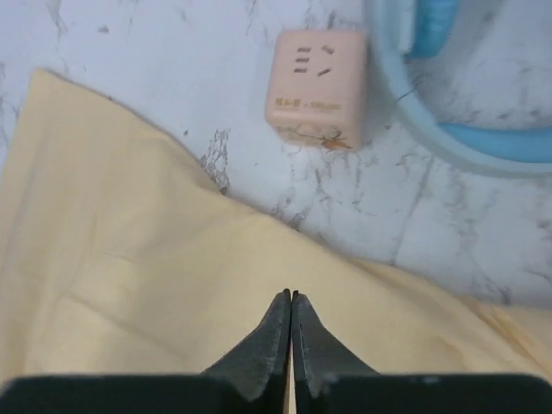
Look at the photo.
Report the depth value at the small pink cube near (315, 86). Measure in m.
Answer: About 0.232 metres
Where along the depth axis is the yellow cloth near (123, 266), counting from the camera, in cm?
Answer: About 32.0 centimetres
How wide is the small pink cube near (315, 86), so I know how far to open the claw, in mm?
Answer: About 57 millimetres
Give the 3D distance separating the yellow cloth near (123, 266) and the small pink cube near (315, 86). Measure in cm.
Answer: About 20.5 centimetres
